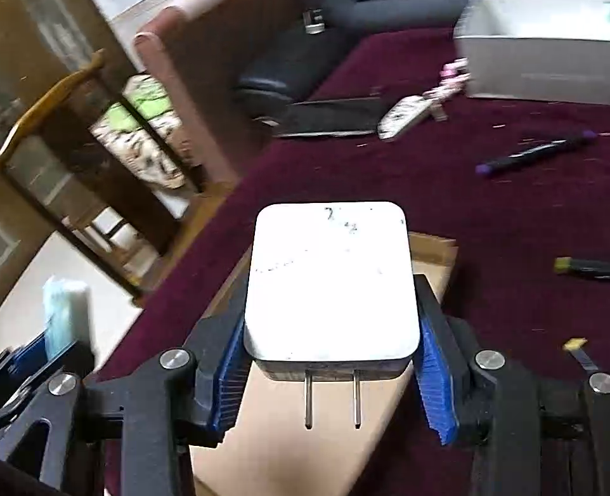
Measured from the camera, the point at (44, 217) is 71.4 cm away.
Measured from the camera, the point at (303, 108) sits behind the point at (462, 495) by 35.5 cm.
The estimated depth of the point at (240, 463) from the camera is 30.6 cm.
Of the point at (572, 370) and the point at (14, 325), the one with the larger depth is the point at (14, 325).
